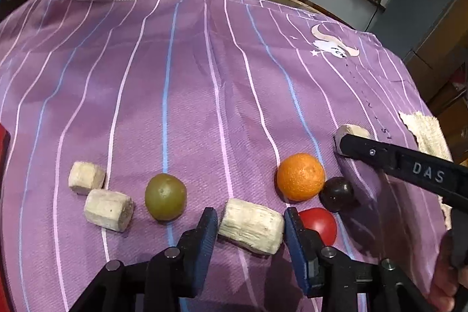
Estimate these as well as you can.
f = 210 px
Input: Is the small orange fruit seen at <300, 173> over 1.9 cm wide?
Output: yes
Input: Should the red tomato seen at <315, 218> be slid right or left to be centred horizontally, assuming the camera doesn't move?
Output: left
